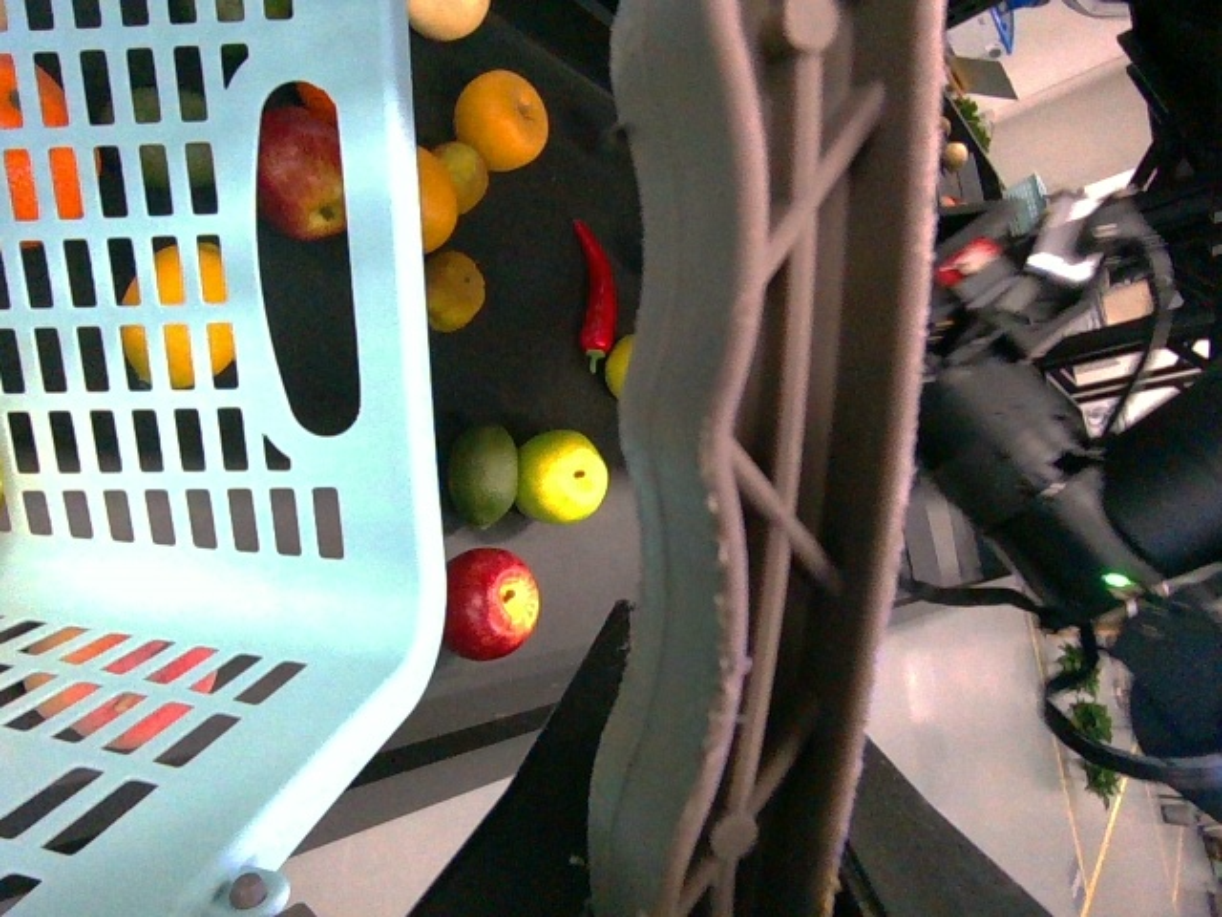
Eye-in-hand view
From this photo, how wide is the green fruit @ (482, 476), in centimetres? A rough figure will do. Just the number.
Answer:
5
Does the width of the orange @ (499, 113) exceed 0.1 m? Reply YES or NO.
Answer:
NO
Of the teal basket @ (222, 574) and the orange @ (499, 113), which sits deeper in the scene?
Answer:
orange
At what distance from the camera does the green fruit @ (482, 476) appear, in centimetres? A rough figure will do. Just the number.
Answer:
54
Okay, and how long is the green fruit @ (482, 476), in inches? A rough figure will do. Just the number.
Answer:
3
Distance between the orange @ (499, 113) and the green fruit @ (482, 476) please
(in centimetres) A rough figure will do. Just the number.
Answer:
30
